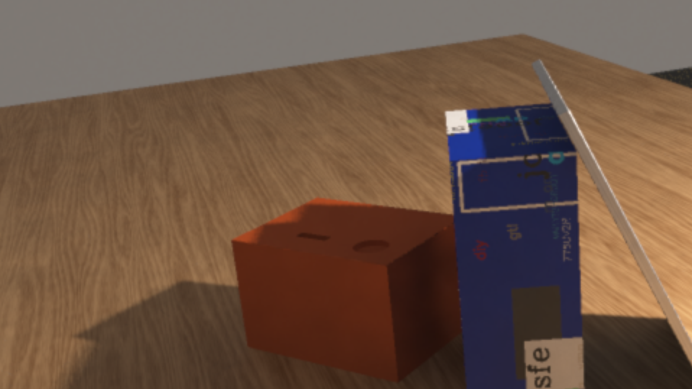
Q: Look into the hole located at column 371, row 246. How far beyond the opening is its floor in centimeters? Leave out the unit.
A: 0.4
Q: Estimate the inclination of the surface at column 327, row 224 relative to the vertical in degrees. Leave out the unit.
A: 90
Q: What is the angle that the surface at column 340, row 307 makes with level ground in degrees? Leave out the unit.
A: 90
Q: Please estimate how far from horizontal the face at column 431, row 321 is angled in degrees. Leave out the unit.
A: 90
